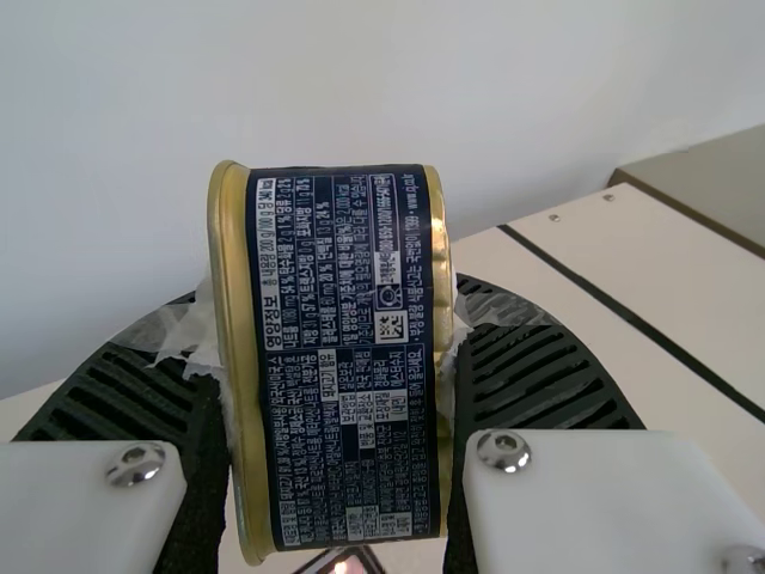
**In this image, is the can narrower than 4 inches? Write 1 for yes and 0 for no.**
1

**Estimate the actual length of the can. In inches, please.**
~3.2 inches

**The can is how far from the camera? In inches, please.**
~3.8 inches

